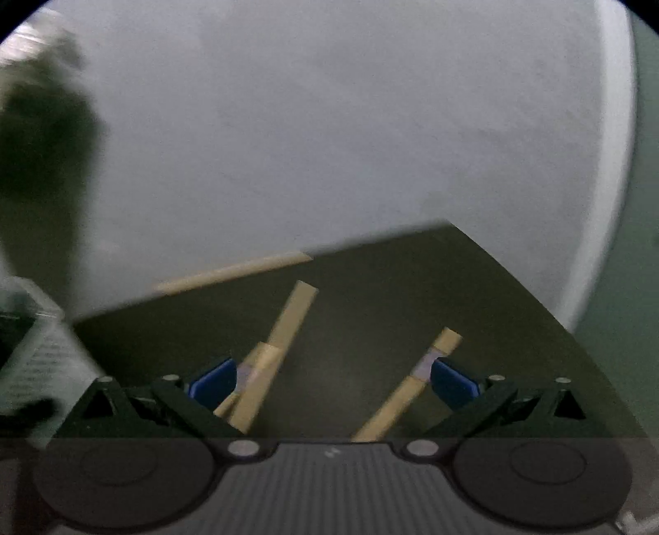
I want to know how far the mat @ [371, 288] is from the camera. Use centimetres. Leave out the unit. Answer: 36.7
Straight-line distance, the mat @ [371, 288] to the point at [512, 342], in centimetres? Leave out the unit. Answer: 17.6
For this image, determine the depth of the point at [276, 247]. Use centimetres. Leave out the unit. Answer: 43.3
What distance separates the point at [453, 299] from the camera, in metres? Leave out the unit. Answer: 0.329
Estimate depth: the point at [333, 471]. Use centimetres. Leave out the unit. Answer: 4.8
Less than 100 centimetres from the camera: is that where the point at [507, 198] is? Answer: Yes.
